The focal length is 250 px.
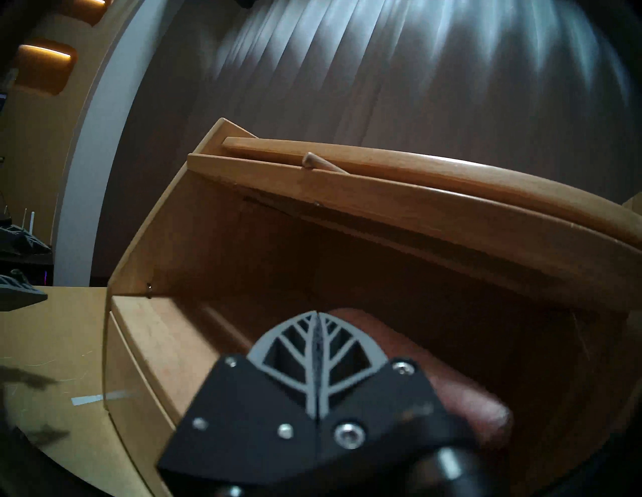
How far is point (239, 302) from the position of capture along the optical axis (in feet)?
1.102

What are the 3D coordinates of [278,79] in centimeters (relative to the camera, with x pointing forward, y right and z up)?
(151.4, -26.0, 110.6)

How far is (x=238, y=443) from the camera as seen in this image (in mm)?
49

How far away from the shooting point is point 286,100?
1.432 m

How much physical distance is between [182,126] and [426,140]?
2187 millimetres

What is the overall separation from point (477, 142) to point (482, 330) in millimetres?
845

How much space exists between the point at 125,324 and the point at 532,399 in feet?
1.237

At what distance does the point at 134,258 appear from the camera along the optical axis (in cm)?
24.1

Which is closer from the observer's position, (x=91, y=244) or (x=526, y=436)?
(x=526, y=436)

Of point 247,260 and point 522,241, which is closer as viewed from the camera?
point 522,241

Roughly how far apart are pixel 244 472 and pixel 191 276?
11.75 inches

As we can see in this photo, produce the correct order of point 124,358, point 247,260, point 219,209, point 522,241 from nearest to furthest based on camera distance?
1. point 522,241
2. point 124,358
3. point 219,209
4. point 247,260

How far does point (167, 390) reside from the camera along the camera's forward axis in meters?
0.153

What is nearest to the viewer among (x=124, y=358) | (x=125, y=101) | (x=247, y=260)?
(x=124, y=358)

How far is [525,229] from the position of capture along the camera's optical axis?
0.281ft

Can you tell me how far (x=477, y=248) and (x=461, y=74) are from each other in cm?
125.2

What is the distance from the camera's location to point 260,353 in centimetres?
8.5

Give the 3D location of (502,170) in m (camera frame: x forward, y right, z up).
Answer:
(0.127, 0.107, 0.044)

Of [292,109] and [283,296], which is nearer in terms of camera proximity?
[283,296]

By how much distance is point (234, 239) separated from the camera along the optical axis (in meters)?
0.335

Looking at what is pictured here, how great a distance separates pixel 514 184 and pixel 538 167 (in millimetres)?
961

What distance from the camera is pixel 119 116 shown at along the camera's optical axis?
1156 mm

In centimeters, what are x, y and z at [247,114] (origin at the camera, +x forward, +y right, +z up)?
(163.2, -49.0, 92.2)
